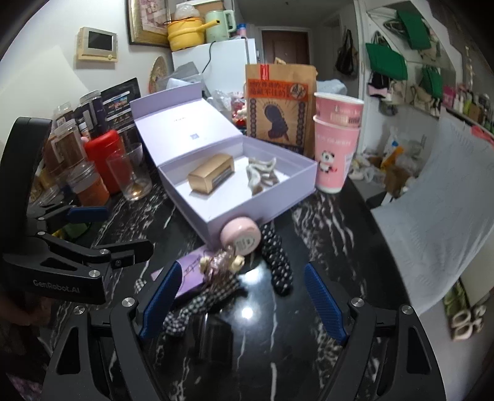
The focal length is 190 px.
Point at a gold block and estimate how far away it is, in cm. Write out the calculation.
Location: (211, 176)
Opposite edges: (204, 162), (219, 184)
Size in the image = √((219 - 204)² + (184 - 162)²) = 27 px
Physical size ≈ 5.4 cm
Distance from the camera = focal length · physical size / size in the image = 190 · 5.4 / 27 = 38.0 cm
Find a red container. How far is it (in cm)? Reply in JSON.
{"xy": [106, 160], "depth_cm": 30.5}
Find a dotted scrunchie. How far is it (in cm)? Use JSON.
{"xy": [278, 265], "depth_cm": 20.3}
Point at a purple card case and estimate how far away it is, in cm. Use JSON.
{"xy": [193, 273], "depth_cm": 21.3}
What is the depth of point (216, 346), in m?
0.157
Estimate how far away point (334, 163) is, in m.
0.288
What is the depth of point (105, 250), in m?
0.098
